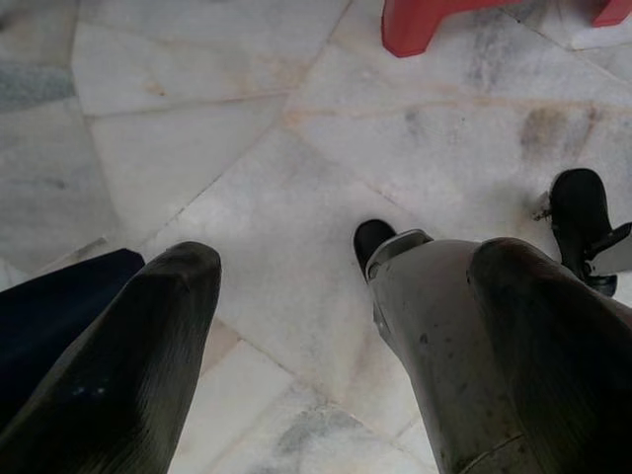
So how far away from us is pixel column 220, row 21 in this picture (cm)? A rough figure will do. 61 centimetres.
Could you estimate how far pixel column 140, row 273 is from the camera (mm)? 77 millimetres.
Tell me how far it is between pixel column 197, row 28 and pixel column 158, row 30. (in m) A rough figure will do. 0.06 metres.
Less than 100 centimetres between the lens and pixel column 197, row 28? Yes.
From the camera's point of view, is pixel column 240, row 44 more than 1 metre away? No.
